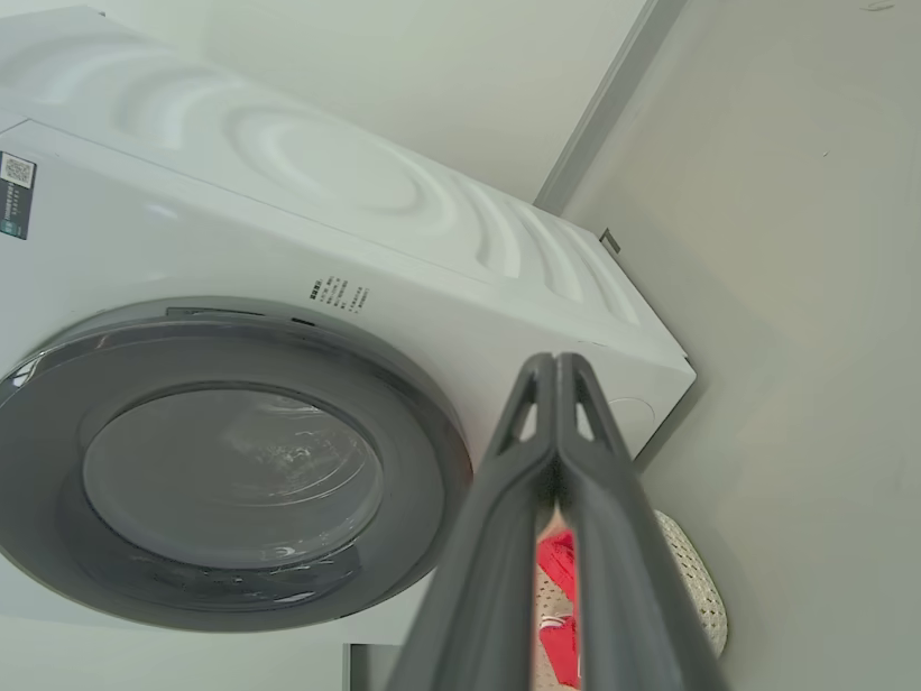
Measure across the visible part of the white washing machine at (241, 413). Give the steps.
Actual size ~ 68.9 cm
Endpoints: (226, 630), (265, 90)
Apparent size = sqrt((265 - 226)**2 + (630 - 90)**2) = 541 px
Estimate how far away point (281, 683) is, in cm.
132.0
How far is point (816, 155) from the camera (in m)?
0.645
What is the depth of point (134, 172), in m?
0.436
